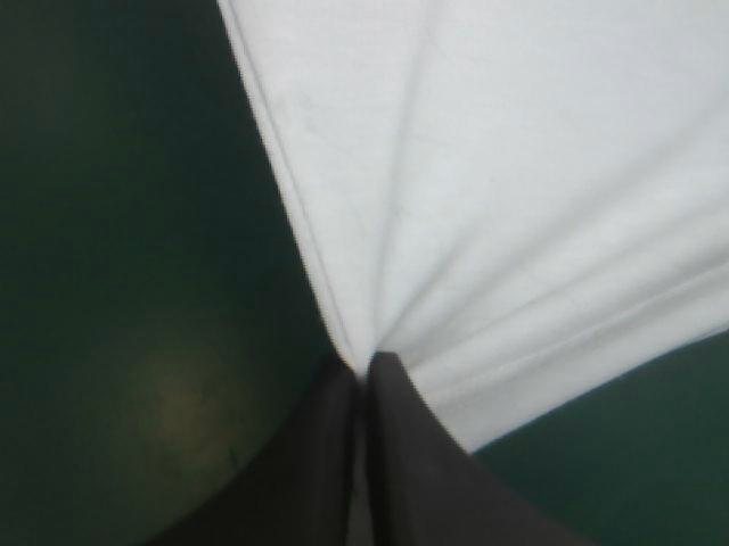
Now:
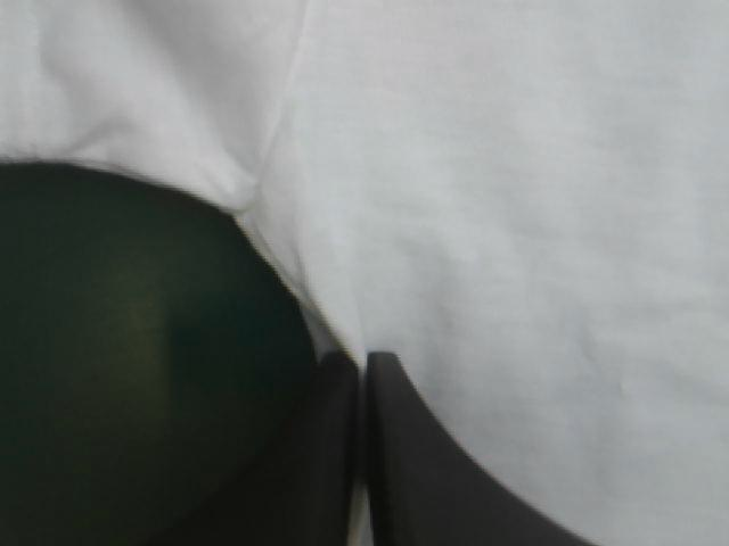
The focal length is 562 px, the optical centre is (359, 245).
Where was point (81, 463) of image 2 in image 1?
[58, 25]
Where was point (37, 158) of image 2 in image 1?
out of view
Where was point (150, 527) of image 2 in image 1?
[98, 54]
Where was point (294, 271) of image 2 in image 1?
out of view
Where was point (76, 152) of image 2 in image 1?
out of view
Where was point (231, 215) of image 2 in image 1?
out of view
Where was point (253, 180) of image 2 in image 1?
out of view
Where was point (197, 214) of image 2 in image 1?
out of view
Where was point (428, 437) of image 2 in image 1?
on the gripper
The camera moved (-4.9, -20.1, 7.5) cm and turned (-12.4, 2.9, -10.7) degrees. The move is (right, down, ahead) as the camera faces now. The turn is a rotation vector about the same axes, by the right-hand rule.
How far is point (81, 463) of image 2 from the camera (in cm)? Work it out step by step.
Match in image 1: (58, 25)
Lens distortion: small
Without the rotation = (58, 25) rotated by (12.4, -2.9, 10.7) degrees = (43, -207)
Shift in y = -207 - 463 = -670 px
Pixels from centre = -207 - 245 = -452 px
Depth = (focal length * move down - pixels from centre * move ahead) / shift = (562 * (-20.1) - (-452) * 7.5) / (-670) = (-11296.2 - (-3390)) / (-670) = -7906.2 / (-670) = 11.8 cm
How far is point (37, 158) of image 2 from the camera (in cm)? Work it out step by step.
Match in image 1: out of view, so can't triangulate
Depth by eye ~ 11.2 cm
